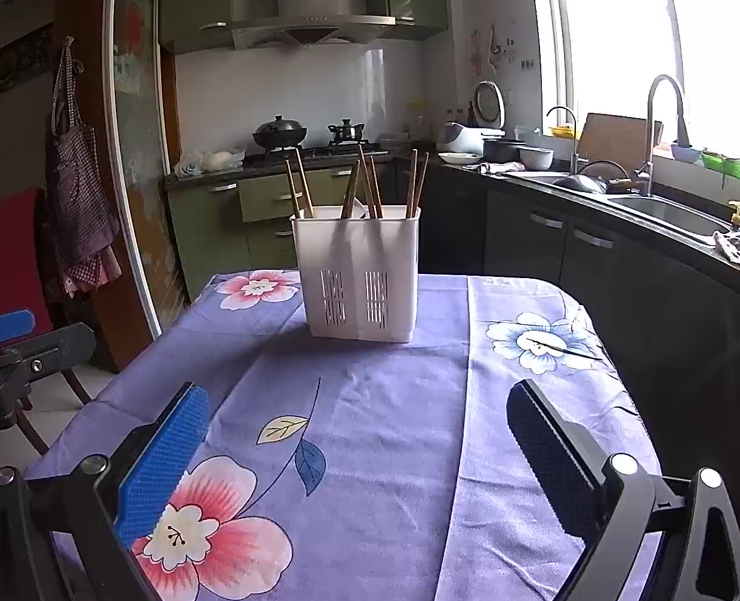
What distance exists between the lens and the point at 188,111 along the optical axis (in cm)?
194.6

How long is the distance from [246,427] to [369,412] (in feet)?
0.40

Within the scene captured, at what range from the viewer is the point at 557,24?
4.155ft

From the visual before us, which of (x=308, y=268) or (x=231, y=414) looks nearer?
(x=231, y=414)

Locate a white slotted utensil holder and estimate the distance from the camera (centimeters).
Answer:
(358, 277), 41.8 centimeters

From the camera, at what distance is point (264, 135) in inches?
73.75

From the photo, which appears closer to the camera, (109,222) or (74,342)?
(74,342)

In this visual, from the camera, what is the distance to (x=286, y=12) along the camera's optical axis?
161.0 centimetres

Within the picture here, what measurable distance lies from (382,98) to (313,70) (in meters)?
0.53

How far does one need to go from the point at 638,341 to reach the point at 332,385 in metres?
0.74

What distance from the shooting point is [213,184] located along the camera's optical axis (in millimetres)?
1720

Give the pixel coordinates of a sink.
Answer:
(666, 211)

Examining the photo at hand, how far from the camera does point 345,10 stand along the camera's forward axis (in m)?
1.94

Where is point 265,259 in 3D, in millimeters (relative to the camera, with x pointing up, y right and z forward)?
(230, -587, 2001)

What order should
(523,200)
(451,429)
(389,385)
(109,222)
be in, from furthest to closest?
1. (109,222)
2. (523,200)
3. (389,385)
4. (451,429)

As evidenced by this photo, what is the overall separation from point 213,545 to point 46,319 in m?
1.40

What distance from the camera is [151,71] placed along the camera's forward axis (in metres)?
1.44

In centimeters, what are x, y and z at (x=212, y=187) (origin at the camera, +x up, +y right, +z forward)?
(58.7, -81.5, 172.4)

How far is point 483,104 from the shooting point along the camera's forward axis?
1.68m
